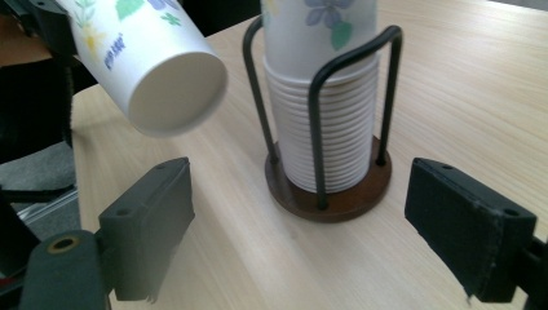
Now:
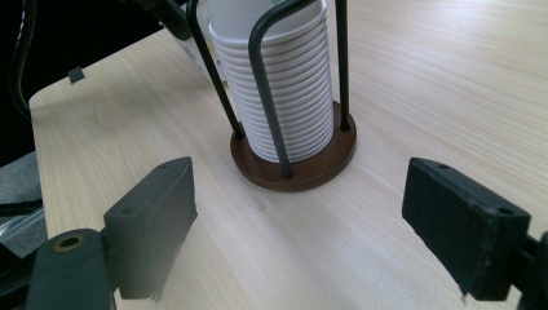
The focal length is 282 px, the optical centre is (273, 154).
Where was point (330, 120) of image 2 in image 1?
[368, 155]
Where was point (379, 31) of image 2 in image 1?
[415, 63]
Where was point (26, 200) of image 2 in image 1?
[46, 189]
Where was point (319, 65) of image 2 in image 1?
[368, 105]
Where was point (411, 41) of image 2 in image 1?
[449, 77]
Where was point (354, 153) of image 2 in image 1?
[388, 189]
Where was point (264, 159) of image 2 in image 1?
[300, 188]
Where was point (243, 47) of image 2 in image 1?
[299, 86]
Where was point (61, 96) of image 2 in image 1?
[98, 99]
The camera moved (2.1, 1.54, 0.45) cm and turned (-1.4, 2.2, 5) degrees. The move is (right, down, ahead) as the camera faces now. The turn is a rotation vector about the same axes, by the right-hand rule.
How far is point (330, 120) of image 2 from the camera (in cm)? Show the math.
Match in image 1: (368, 155)
Lens distortion: small
With the camera's turn undone = (368, 155) rotated by (1.4, -2.2, -5) degrees = (356, 140)
Shift in x = 356 - 330 = 26 px
Pixels from centre = 356 - 273 = 83 px
Depth = (focal length * move right - pixels from centre * move ahead) / shift = (282 * 2.1 - 83 * 0.45) / 26 = (592.2 - 37.35) / 26 = 554.85 / 26 = 21.3 cm
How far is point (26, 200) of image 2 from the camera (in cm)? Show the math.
Match in image 1: (46, 189)
Lens distortion: small
With the camera's turn undone = (46, 189) rotated by (1.4, -2.2, -5) degrees = (32, 204)
Shift in x = 32 - 26 = 6 px, too small to triangulate
Depth by eye ~ 112.1 cm
